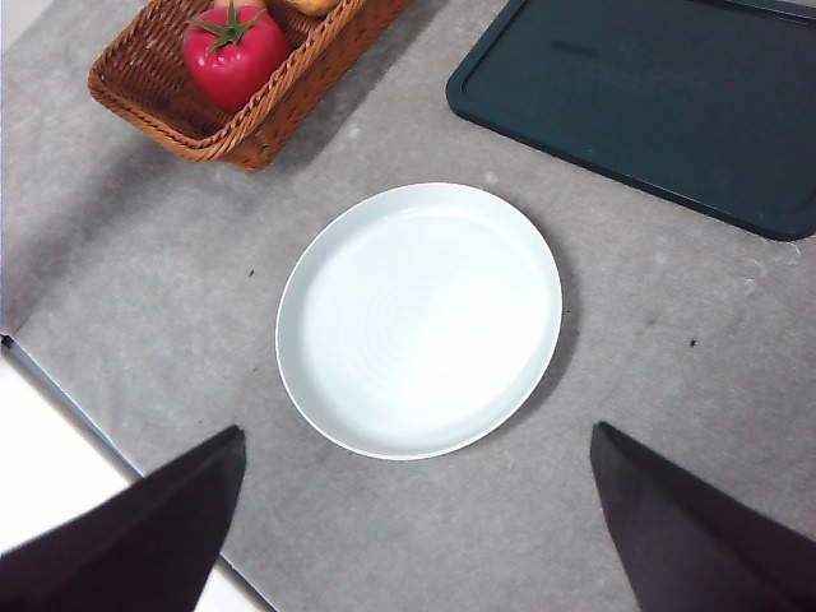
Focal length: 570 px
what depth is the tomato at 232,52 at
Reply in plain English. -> Seen from the camera, the tomato at 232,52 lies at a depth of 44.7 centimetres.
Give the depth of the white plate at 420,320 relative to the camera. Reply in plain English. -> The distance between the lens and the white plate at 420,320 is 37.1 centimetres.
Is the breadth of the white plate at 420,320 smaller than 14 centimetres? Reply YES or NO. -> NO.
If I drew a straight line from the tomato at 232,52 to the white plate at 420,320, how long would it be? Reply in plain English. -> The tomato at 232,52 and the white plate at 420,320 are 26.3 centimetres apart.
